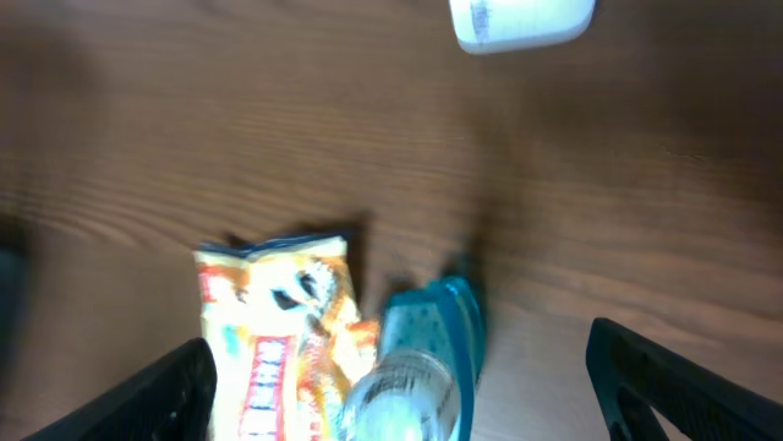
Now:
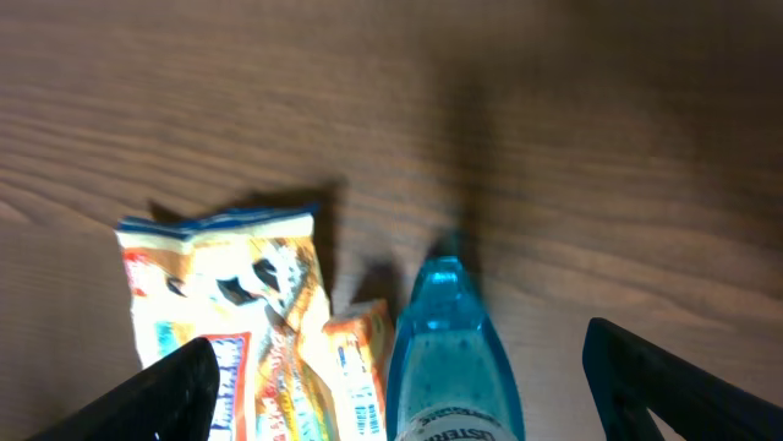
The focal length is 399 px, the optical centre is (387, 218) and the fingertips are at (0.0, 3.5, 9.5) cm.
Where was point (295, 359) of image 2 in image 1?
[328, 358]
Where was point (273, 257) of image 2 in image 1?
[314, 272]
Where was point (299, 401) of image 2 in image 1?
[329, 394]
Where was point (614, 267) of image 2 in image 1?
[606, 288]
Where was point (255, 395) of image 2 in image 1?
[296, 385]
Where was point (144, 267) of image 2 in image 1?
[214, 279]
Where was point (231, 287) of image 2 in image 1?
[281, 295]
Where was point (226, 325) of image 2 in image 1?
[277, 329]
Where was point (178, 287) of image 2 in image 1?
[239, 295]
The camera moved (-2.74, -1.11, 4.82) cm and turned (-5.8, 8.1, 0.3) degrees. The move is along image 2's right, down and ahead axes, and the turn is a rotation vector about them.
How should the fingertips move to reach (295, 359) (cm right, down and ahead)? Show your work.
In image 1: (328, 358)
Lens distortion: small
With the camera's turn undone = (328, 358) rotated by (5.8, -8.1, -0.3) degrees = (272, 318)
Disparity in y = 318 − 359 = -41 px
Pixels from centre = 318 − 218 = 100 px
Depth = (focal length × move down − pixels from centre × move ahead) ÷ disparity = (399 × (-1.11) − 100 × 4.82) ÷ (-41) = (-442.89 − 482) ÷ (-41) = -924.89 ÷ (-41) = 22.6 cm
Right of the camera = (x − centre x) × depth ÷ focal length = (295 − 387) × 22.6 ÷ 399 = -5.2 cm
Down from the camera = (y − centre y) × depth ÷ focal length = (359 − 218) × 22.6 ÷ 399 = 8.0 cm
From the fingertips = (right, down, depth) − fingertips = (-5.2, 8.0, 22.6) − (0.0, 3.5, 9.5) = (-5.2, 4.5, 13.1) cm
Between the fingers? no
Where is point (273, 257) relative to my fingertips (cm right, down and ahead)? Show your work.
In image 1: (314, 272)
Lens distortion: small
With the camera's turn undone = (314, 272) rotated by (5.8, -8.1, -0.3) degrees = (255, 233)
Disparity in y = 233 − 257 = -24 px
Pixels from centre = 233 − 218 = 15 px
Depth = (focal length × move down − pixels from centre × move ahead) ÷ disparity = (399 × (-1.11) − 15 × 4.82) ÷ (-24) = (-442.89 − 72.3) ÷ (-24) = -515.19 ÷ (-24) = 21.5 cm
Right of the camera = (x − centre x) × depth ÷ focal length = (273 − 387) × 21.5 ÷ 399 = -6.1 cm
Down from the camera = (y − centre y) × depth ÷ focal length = (257 − 218) × 21.5 ÷ 399 = 2.1 cm
From the fingertips = (right, down, depth) − fingertips = (-6.1, 2.1, 21.5) − (0.0, 3.5, 9.5) = (-6.1, -1.4, 12.0) cm
Between the fingers? no
